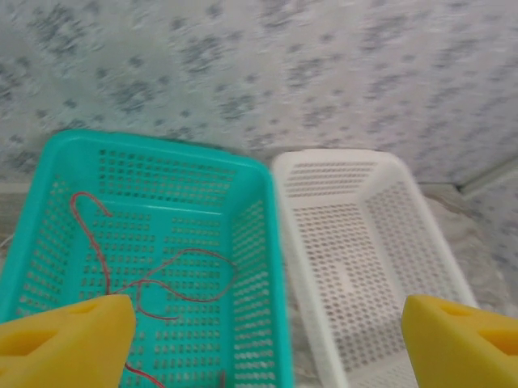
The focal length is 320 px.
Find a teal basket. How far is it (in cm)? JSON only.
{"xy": [175, 197], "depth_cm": 44.5}
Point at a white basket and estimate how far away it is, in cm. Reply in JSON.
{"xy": [366, 246], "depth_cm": 55.5}
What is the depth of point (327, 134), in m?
0.470
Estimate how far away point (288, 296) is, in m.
0.464
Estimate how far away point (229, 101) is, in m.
0.365
